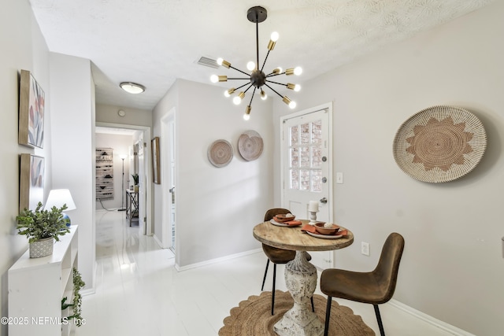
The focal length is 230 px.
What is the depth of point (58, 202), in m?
1.890
